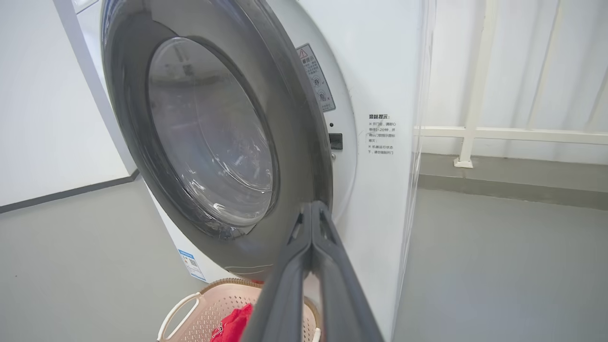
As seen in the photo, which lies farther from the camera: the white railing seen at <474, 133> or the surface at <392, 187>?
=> The white railing seen at <474, 133>
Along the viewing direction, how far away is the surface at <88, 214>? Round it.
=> 110 centimetres
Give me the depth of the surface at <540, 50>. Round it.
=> 70 centimetres
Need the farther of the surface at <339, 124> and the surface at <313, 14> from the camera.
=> The surface at <339, 124>
